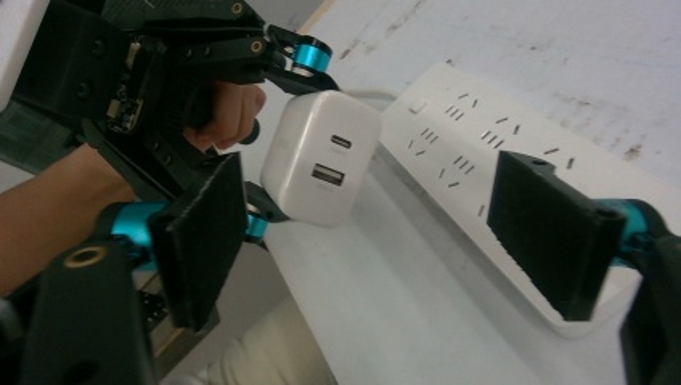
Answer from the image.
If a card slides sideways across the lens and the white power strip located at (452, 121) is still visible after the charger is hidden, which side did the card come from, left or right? left
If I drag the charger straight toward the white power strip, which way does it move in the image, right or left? right
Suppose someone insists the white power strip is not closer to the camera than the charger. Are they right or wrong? right
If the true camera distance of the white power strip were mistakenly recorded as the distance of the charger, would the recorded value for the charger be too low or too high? too high
